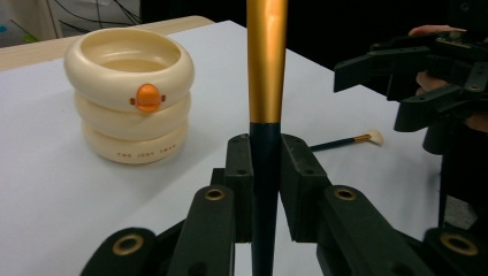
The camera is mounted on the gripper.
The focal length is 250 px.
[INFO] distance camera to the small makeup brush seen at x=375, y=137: 368 millimetres
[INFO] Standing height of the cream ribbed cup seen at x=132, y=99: 100 millimetres
